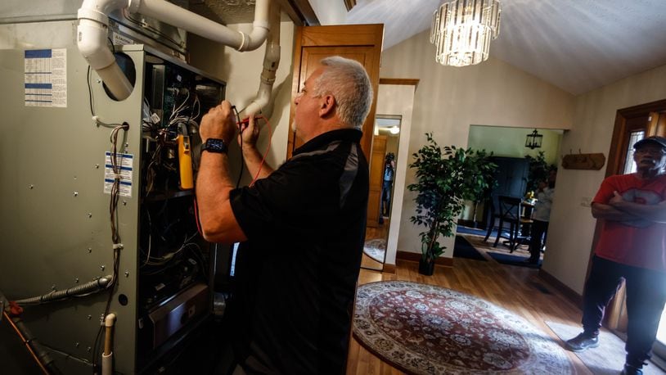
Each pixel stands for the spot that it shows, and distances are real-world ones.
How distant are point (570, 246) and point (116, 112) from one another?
446 centimetres

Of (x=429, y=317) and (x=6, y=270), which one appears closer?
(x=6, y=270)

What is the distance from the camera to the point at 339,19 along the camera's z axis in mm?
2158

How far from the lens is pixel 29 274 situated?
1132mm

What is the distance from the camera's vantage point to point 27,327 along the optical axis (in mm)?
1142

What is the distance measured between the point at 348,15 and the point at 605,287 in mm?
2958

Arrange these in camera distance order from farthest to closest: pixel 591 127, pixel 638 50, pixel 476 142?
pixel 476 142
pixel 591 127
pixel 638 50

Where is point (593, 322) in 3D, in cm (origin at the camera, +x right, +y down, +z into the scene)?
(211, 109, 229)

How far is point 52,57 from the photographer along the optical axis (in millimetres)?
1017

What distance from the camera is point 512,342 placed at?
238 cm

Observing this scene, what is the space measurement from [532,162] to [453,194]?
4132mm

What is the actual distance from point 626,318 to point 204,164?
3763 millimetres

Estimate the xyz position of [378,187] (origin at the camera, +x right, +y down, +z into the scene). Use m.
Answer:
(0.93, 0.01, 5.83)

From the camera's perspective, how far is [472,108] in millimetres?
3967

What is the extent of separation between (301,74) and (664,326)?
12.2 feet

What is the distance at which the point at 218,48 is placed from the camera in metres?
1.76

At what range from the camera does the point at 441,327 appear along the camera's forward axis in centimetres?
252

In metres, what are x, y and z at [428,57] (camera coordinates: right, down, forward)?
(1.34, -1.82, 3.99)

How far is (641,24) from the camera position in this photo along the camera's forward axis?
2.18 meters

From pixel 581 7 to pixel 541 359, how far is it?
2.83 meters

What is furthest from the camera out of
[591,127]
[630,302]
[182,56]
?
[591,127]

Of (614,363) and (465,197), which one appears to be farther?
(465,197)

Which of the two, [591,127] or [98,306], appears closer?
[98,306]
